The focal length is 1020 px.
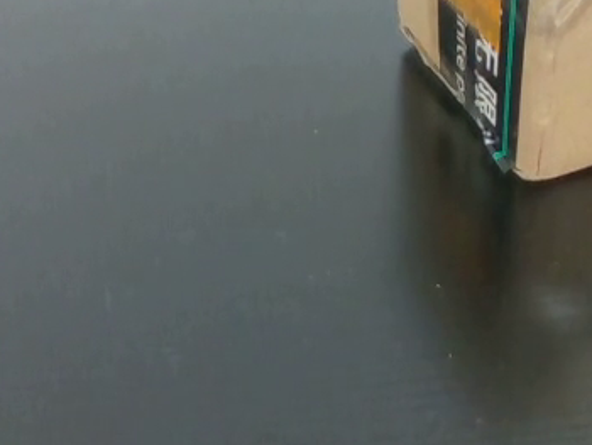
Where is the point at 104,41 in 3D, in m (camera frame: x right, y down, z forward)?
(-0.080, -0.076, 0.430)

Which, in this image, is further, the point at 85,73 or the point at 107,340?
the point at 85,73

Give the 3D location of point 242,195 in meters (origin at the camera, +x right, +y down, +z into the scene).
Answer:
(-0.018, -0.009, 0.346)

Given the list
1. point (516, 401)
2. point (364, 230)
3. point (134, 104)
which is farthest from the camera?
point (134, 104)

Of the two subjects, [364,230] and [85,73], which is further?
[85,73]

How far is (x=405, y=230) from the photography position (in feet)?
1.070

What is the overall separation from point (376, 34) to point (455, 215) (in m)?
0.116

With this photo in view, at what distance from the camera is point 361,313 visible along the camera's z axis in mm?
300

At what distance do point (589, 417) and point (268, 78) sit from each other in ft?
0.625

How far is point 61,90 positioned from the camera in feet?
1.327

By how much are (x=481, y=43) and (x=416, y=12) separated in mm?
60

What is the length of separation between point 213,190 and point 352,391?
0.100 metres

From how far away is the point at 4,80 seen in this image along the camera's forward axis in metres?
0.413

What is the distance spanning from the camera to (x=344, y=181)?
347 millimetres

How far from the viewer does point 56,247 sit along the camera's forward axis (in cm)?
33.3

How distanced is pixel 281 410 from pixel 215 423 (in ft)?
0.059

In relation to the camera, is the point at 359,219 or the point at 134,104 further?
the point at 134,104

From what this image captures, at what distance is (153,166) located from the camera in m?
0.362

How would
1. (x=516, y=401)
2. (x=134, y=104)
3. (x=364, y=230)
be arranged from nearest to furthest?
(x=516, y=401)
(x=364, y=230)
(x=134, y=104)

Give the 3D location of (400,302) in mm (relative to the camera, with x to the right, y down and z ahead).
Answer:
(31, 24, 303)

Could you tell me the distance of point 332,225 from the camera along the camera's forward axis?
33.1cm

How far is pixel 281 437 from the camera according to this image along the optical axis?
27.0cm

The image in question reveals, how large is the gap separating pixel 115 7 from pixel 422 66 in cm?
14.3
